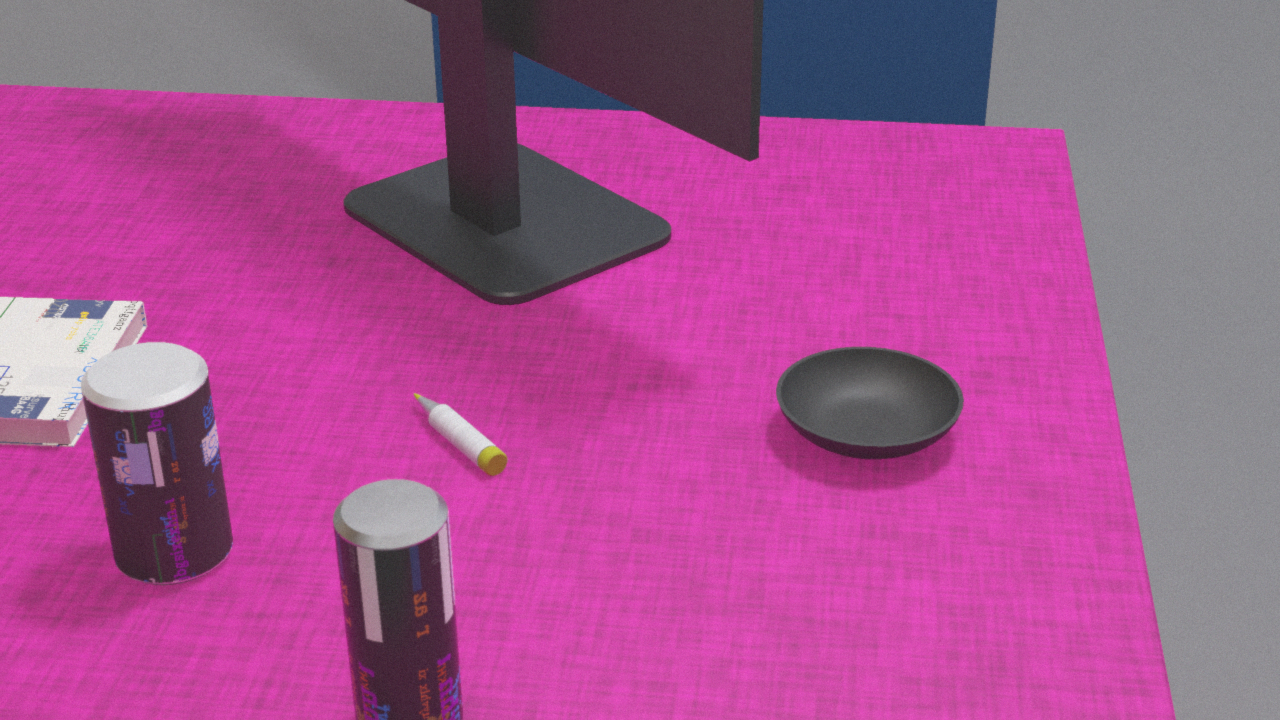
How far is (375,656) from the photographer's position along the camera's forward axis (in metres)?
0.865

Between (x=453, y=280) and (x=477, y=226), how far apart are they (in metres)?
0.071

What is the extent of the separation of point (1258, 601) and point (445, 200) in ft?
3.513

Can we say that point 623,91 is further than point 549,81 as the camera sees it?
No

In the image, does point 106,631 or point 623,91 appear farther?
point 623,91

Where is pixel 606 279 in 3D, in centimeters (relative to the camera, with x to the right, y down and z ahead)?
(-2.4, -5.8, 131.6)

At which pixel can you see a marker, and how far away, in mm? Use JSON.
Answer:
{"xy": [464, 436], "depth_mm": 1116}

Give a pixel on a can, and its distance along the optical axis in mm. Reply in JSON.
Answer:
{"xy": [158, 462], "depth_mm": 972}

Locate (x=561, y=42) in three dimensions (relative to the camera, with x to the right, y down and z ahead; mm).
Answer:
(-53, -216, 1249)

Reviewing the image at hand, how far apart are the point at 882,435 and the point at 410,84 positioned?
2.223 metres

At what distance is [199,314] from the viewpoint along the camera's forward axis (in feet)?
4.186

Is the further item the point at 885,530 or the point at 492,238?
the point at 492,238

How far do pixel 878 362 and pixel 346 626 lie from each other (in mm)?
440

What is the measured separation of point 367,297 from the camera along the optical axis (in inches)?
50.99

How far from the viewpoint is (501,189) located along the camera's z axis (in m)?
1.339

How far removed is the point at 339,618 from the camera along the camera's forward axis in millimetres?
992

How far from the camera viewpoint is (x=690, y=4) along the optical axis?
113.1 centimetres

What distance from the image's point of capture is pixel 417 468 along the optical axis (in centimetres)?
111.4

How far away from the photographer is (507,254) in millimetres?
1328
